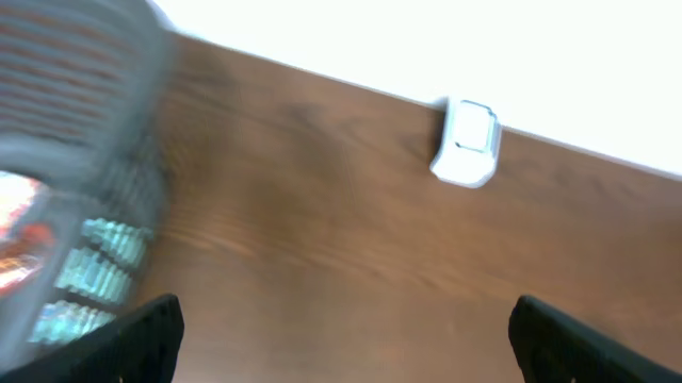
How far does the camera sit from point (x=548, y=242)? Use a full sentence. The distance between the camera and point (x=548, y=242) comes out to 61.3 centimetres.
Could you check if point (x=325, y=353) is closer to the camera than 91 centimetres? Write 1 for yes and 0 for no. 1
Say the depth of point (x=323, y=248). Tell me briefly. Measured from the camera, point (x=323, y=248) is 50.5 centimetres away.
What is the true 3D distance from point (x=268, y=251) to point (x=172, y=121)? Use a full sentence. In the real scene, point (x=268, y=251) and point (x=172, y=121) are separated by 25.0 centimetres, point to point.
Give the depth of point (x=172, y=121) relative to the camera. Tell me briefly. Point (x=172, y=121) is at a depth of 52.6 centimetres.
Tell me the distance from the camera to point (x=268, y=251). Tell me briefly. Point (x=268, y=251) appears at a camera distance of 48.3 centimetres.
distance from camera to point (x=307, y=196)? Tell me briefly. The camera depth at point (x=307, y=196) is 53.2 centimetres.
